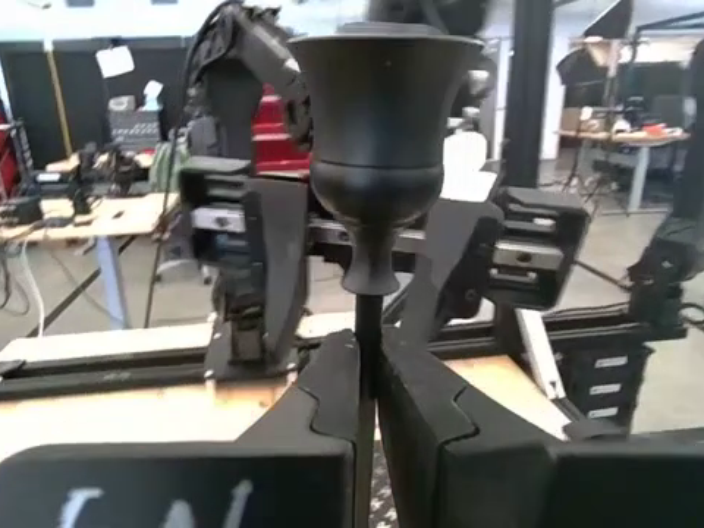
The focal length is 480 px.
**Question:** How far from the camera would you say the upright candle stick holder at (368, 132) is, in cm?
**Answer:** 8.5

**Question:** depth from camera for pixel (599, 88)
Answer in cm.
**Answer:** 449.2

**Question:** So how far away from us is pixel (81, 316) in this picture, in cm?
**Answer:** 256.5

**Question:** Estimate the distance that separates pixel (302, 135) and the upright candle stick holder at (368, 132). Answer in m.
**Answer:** 0.252

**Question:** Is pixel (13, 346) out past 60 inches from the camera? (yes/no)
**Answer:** no

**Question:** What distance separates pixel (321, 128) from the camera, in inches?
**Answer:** 3.5

